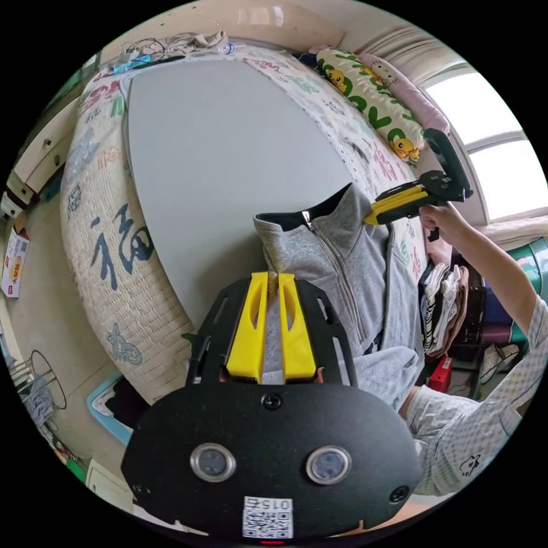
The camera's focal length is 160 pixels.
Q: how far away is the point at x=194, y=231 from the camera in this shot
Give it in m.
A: It's about 0.217 metres away.
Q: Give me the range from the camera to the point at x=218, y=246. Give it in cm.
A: Roughly 22.9 centimetres from the viewpoint.
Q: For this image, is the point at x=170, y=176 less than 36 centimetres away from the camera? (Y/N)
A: Y.
